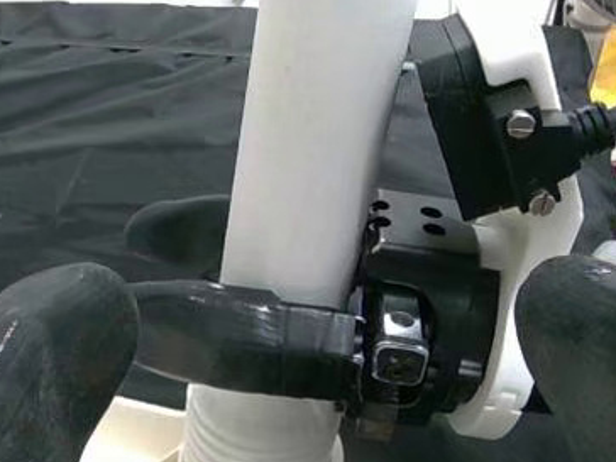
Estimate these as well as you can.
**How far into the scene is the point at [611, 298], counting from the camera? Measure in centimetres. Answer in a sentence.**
From the lens, the point at [611, 298] is about 8.4 cm away.

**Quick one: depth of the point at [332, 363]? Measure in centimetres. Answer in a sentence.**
The distance between the camera and the point at [332, 363] comes out to 16.4 cm.

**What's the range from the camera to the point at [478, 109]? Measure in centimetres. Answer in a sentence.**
The camera depth at the point at [478, 109] is 16.3 cm.

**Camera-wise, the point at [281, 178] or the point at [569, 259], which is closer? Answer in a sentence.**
Looking at the point at [281, 178] and the point at [569, 259], what sits nearer the lens is the point at [569, 259].

